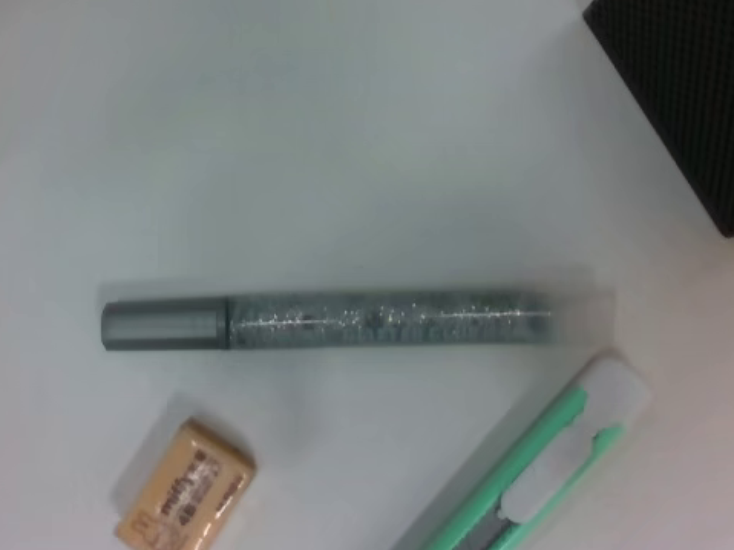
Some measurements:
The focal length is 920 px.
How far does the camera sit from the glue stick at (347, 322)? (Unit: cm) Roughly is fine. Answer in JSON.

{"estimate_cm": 24}

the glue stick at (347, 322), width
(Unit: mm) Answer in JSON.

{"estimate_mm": 14}

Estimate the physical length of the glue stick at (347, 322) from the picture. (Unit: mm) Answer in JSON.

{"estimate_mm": 132}

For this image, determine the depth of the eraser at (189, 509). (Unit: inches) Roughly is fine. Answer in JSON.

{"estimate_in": 9}

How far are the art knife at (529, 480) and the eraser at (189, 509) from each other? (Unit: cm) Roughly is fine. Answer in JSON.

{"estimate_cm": 8}

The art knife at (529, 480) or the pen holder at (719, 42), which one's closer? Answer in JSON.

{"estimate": "pen holder"}

